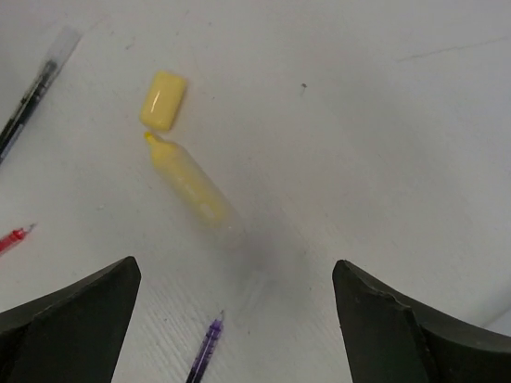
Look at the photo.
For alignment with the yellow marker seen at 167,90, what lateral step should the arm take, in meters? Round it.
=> Around 0.06 m to the left.
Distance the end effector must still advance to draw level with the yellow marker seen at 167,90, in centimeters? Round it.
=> Close to 16 cm.
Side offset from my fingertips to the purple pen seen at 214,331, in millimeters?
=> 20 mm to the left.
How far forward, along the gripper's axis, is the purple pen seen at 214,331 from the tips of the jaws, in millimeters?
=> 24 mm ahead.
